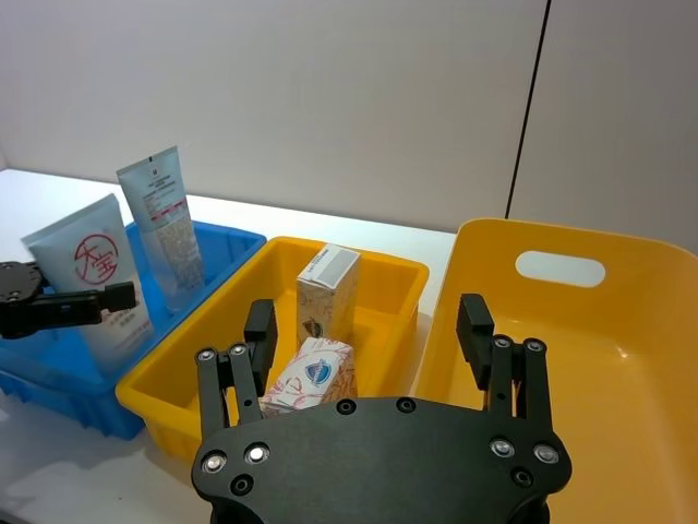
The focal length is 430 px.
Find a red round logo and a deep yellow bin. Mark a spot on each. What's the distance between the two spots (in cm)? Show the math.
Red round logo: pixel (95, 257), depth ≈ 31.2 cm
Deep yellow bin: pixel (618, 337), depth ≈ 42.8 cm
Difference across the image ≈ 46.4 cm
Depth difference = 42.8 - 31.2 = 11.6 cm
Total distance = √(difference across the image² + depth difference²) = √(46.4² + 11.6²) = 47.8 cm
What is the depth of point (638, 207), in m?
0.528
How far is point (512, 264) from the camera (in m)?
0.431
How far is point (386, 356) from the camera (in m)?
0.339
